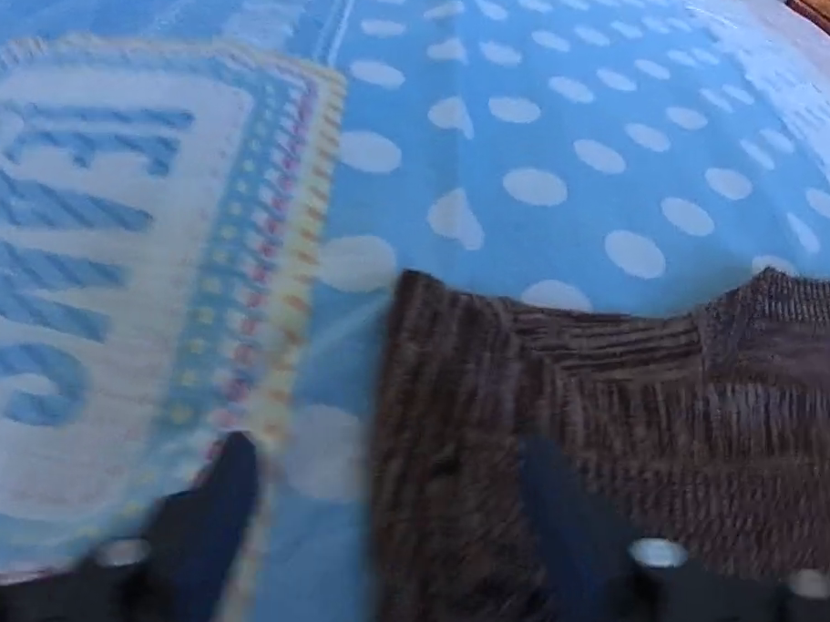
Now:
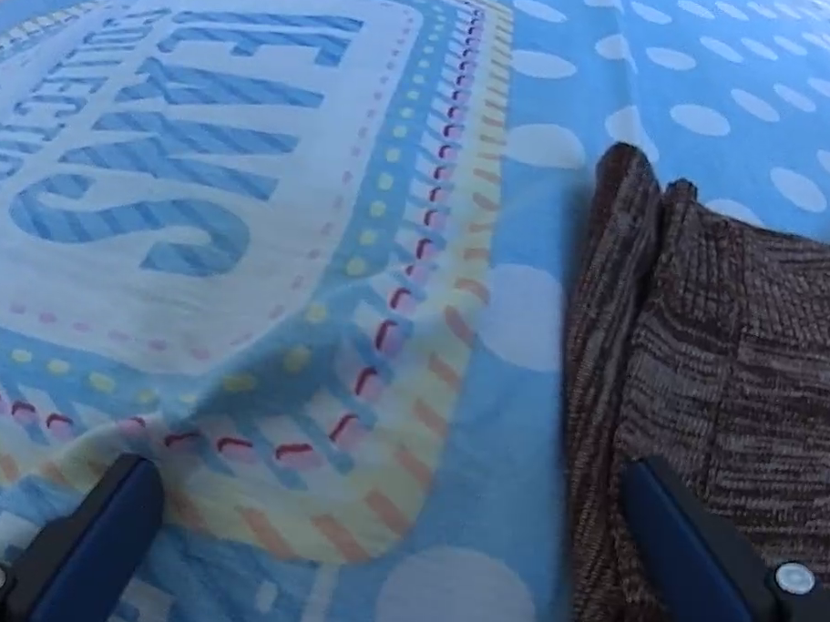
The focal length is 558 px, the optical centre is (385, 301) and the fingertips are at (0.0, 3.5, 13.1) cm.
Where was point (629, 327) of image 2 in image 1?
[430, 447]
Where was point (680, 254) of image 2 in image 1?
[480, 371]
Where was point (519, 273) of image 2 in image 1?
[320, 413]
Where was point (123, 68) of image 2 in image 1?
out of view
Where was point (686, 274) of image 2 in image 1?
[493, 384]
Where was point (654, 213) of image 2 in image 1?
[455, 328]
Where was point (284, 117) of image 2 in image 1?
[116, 244]
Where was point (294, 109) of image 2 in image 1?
[125, 234]
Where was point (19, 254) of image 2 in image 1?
out of view
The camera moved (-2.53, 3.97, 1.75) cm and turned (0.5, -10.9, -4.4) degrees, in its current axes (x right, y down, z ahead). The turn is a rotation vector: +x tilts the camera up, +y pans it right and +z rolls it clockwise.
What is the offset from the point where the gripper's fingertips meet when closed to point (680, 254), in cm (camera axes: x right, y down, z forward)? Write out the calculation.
Same point in image 1: (480, 371)
Lens distortion: large, but it has little effect on this depth
Corrected for the turn = (480, 371) rotated by (-0.5, 10.9, 4.4) degrees = (588, 391)
Disparity in y = 391 - 254 = 137 px
Pixels from centre = 391 - 301 = 90 px
Depth = (focal length × move down - pixels from centre × move ahead) / disparity = (558 × 3.97 - 90 × 1.75) / 137 = (2215.26 - 157.5) / 137 = 2057.76 / 137 = 15.0 cm
Right of the camera ≈ 8.8 cm
Down from the camera ≈ -1.4 cm
Offset = (right, down, depth) - fingertips = (8.8, -1.4, 15.0) - (0.0, 3.5, 13.1) = (8.8, -4.9, 1.9) cm
If I closed now, would that point be between the fingertips? no
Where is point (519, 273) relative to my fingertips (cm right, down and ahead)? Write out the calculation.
Same point in image 1: (320, 413)
Lens distortion: small
Corrected for the turn = (320, 413) rotated by (-0.5, 10.9, 4.4) degrees = (418, 416)
Disparity in y = 416 - 273 = 143 px
Pixels from centre = 416 - 301 = 115 px
Depth = (focal length × move down - pixels from centre × move ahead) / disparity = (558 × 3.97 - 115 × 1.75) / 143 = (2215.26 - 201.25) / 143 = 2014.01 / 143 = 14.1 cm
Right of the camera = (x - centre x) × depth / focal length = (519 - 385) × 14.1 / 558 = 3.4 cm
Down from the camera = (y - centre y) × depth / focal length = (273 - 301) × 14.1 / 558 = -0.7 cm
Offset = (right, down, depth) - fingertips = (3.4, -0.7, 14.1) - (0.0, 3.5, 13.1) = (3.4, -4.2, 1.0) cm
If I closed now, would that point be between the fingertips? no
